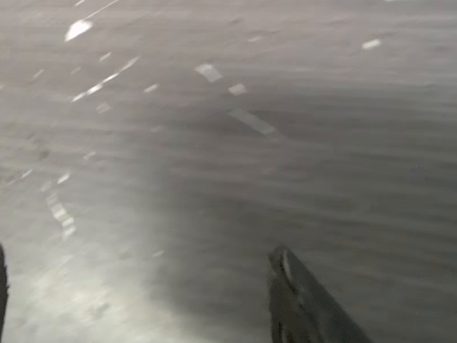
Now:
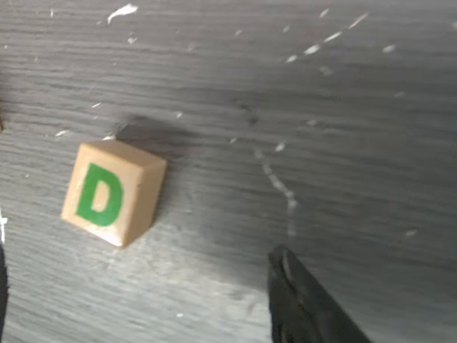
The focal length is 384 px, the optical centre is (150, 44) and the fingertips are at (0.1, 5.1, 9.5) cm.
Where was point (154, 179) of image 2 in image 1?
out of view
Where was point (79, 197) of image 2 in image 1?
out of view
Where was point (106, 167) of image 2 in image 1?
out of view
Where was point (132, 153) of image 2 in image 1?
out of view
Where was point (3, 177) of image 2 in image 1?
out of view
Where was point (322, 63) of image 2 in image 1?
[100, 101]
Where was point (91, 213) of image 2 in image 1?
out of view
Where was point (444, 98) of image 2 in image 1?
[187, 132]
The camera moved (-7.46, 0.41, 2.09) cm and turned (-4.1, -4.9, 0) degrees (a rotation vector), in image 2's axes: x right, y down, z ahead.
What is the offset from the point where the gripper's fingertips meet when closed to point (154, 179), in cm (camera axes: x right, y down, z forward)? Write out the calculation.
Match in image 1: out of view, so can't triangulate
Depth by eye ≈ 15.6 cm
Right of the camera ≈ 0.1 cm
Down from the camera ≈ 5.1 cm
From the fingertips = (right, down, depth) - fingertips = (0.1, 5.1, 15.6) - (0.1, 5.1, 9.5) = (0.0, 0.0, 6.1) cm
Between the fingers? no
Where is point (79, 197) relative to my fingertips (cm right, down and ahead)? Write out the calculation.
Match in image 1: out of view, so can't triangulate
Depth by eye ≈ 14.8 cm
Right of the camera ≈ -2.8 cm
Down from the camera ≈ 5.5 cm
From the fingertips = (right, down, depth) - fingertips = (-2.8, 5.5, 14.8) - (0.1, 5.1, 9.5) = (-2.9, 0.4, 5.3) cm
Between the fingers? no
